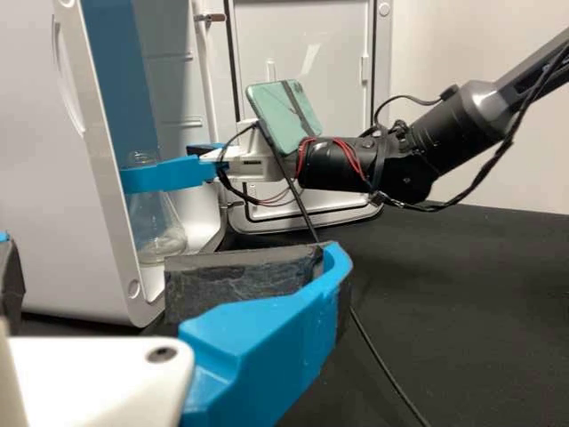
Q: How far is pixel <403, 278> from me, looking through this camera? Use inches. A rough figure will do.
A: Approximately 19 in.
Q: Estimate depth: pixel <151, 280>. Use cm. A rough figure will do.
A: About 47 cm.
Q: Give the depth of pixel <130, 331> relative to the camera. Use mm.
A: About 433 mm from the camera.
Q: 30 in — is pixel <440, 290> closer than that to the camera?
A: yes
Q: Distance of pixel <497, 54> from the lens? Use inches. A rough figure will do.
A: It's 24 in away.
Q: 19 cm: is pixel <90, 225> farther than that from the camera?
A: yes
